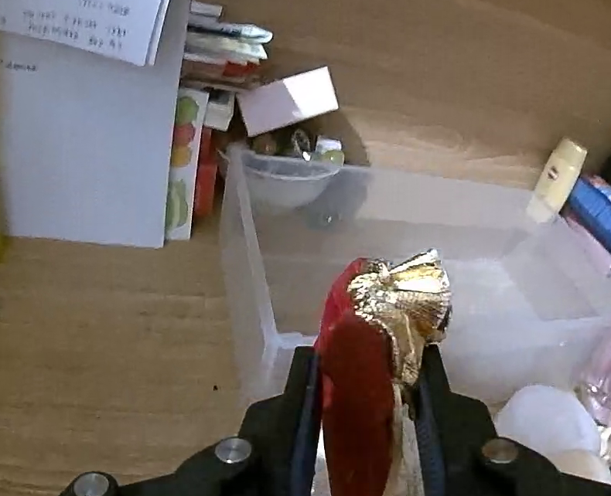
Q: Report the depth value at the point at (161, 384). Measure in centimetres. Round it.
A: about 24 cm
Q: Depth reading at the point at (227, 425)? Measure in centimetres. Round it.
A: about 23 cm
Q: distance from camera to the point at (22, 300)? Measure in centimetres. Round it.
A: about 26 cm
